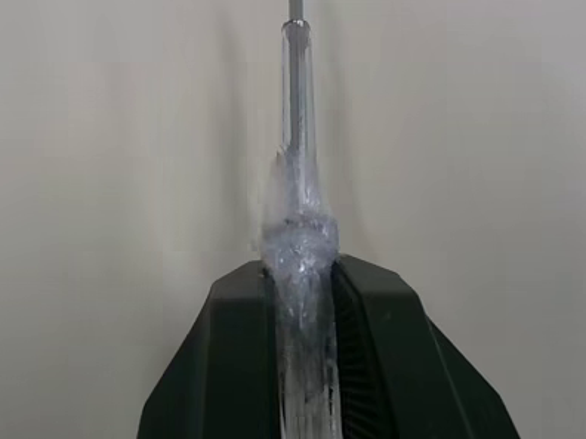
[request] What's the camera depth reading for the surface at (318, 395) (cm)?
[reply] 9 cm
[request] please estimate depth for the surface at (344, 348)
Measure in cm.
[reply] 8 cm
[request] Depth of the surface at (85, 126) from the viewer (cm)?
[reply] 14 cm
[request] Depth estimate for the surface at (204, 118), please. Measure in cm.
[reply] 14 cm
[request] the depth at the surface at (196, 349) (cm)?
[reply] 7 cm
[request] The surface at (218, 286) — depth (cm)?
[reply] 8 cm
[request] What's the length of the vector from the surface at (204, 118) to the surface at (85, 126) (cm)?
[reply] 3 cm
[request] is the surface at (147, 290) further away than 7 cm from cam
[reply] yes
